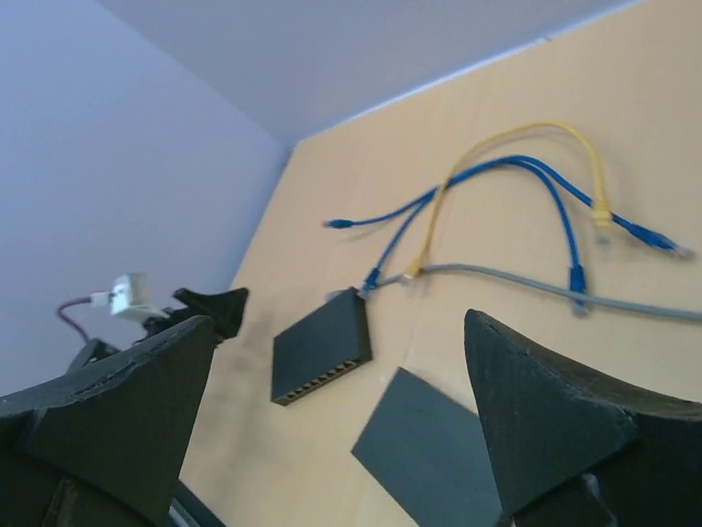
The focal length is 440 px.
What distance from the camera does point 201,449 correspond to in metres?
0.68

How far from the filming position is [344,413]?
497 millimetres

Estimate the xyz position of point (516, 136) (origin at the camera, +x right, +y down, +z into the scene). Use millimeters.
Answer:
(192, -153, 509)

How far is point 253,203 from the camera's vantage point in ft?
3.22

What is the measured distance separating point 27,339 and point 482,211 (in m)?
0.74

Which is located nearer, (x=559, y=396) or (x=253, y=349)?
(x=559, y=396)

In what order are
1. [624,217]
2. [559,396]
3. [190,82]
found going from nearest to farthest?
[559,396] < [624,217] < [190,82]

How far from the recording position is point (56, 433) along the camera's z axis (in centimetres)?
7.0

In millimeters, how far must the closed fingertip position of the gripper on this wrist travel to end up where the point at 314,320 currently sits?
439

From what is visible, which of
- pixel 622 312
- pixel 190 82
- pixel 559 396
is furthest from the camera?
pixel 190 82

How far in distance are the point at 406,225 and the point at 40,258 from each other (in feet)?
2.03

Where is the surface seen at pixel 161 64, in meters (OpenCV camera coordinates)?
(-0.382, -0.404, 0.856)

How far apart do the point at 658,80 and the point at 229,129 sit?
0.79m

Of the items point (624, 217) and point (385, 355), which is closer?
point (624, 217)

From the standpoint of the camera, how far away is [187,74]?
888 millimetres

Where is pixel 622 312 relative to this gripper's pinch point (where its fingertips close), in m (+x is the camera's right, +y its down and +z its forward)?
(0.217, 0.016, 0.188)

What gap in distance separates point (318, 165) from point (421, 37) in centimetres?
30.9

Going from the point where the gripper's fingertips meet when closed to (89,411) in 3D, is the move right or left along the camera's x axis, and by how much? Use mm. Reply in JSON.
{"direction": "left", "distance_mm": 43}

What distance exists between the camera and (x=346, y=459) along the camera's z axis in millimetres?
464

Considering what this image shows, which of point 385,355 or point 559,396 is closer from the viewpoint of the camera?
point 559,396

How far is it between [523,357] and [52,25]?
3.137 ft

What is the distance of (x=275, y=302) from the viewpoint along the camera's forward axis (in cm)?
72.4

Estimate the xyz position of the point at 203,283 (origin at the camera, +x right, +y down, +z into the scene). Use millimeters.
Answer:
(-313, 35, 905)

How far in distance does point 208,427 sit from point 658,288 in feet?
2.09

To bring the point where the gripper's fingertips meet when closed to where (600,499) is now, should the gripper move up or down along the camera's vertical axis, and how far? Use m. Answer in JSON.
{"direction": "down", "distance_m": 0.019}

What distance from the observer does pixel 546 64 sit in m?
0.53

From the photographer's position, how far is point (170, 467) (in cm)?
11.4
